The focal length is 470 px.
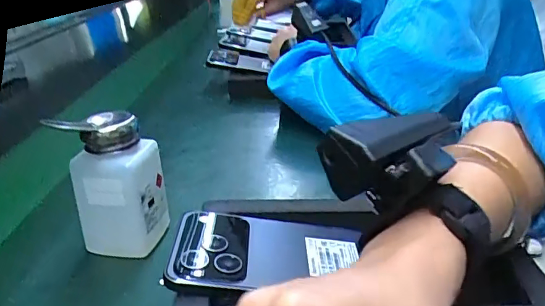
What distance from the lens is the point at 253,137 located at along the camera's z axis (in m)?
0.589

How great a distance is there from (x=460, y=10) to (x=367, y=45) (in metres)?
0.133

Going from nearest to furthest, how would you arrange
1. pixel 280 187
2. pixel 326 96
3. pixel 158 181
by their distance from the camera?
pixel 158 181 < pixel 280 187 < pixel 326 96

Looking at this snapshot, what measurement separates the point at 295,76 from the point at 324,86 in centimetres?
4.6

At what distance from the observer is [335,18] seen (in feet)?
3.908

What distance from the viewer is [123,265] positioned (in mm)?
356

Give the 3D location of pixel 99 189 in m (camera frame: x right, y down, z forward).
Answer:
(-0.123, 0.026, 0.334)

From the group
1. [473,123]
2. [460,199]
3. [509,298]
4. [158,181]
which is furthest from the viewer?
[158,181]

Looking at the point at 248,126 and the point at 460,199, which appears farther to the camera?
the point at 248,126

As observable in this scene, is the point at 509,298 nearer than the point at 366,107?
Yes

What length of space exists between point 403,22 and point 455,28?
0.062 m

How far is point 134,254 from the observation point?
14.06 inches

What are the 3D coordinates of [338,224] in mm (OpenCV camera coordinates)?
(48, 52, 341)

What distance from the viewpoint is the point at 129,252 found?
1.169 ft

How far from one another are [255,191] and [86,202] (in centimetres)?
19.1

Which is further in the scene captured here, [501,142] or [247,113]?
[247,113]

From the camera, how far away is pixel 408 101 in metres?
0.516

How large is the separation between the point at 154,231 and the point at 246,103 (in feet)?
1.256

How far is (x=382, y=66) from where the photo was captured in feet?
1.695

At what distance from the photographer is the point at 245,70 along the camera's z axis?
73.0 centimetres

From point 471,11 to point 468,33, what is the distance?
0.027 meters

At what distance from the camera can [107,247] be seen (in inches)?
14.07

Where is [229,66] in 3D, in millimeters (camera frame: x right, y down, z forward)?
(-67, -134, 733)
